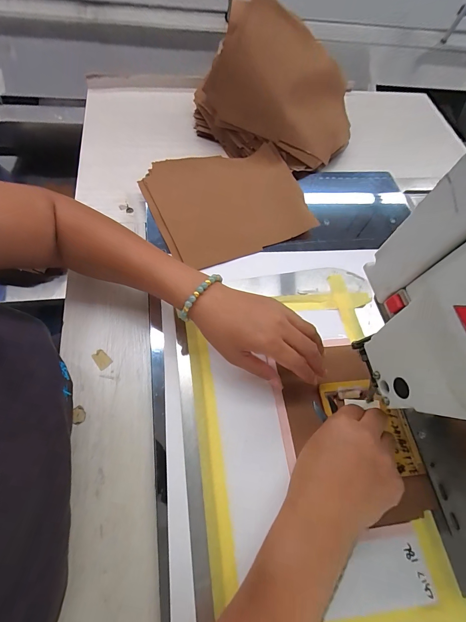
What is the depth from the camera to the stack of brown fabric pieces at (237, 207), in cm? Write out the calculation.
Edge pixels: (157, 226), (292, 173)
True size across the view ~ 23.6 cm
Size in pixels = sqrt((292 - 157)**2 + (226 - 173)**2) = 145 px
Focal length ~ 290 px
Depth = focal length * true size / size in pixels = 290 * 23.6 / 145 = 47.2 cm
